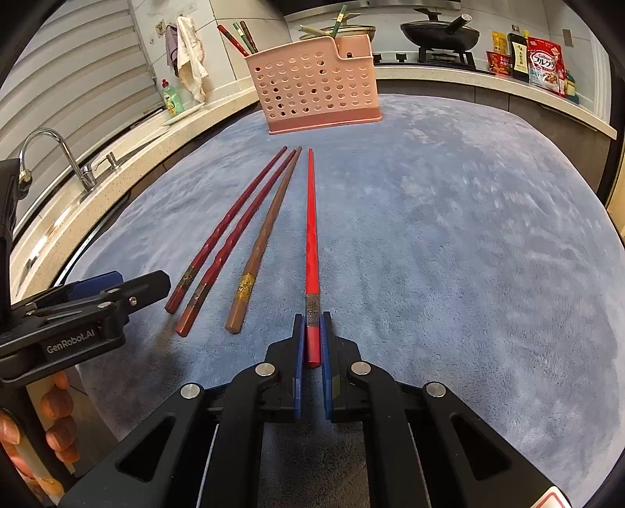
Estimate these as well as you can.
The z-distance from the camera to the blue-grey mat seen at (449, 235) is 0.144 m.
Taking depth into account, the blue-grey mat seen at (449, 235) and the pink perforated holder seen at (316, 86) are 0.285 m apart.
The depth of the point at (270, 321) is 0.132 m.
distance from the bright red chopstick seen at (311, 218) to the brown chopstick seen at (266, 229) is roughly 0.034 m
